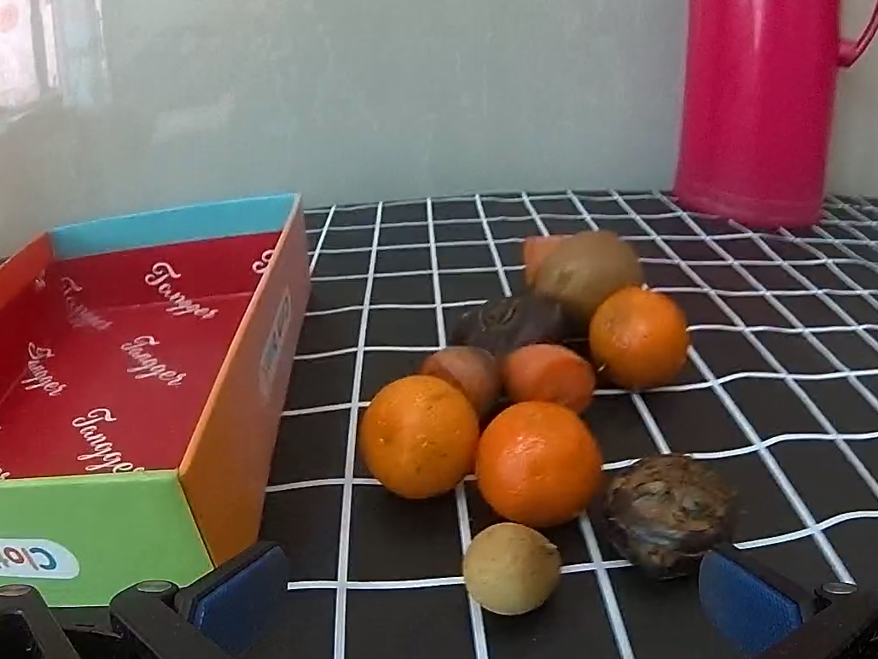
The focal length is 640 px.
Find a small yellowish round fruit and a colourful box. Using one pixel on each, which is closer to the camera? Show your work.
Small yellowish round fruit: pixel (511, 570), depth ≈ 16.3 cm
Colourful box: pixel (75, 435), depth ≈ 23.6 cm
Depths: 16.3 < 23.6
Closer to the camera: small yellowish round fruit
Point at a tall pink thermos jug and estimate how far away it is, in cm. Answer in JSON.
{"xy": [767, 46], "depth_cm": 40.1}
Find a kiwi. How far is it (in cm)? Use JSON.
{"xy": [591, 265], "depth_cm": 27.7}
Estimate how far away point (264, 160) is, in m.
0.504
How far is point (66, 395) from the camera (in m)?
0.261
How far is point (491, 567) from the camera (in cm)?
16.5
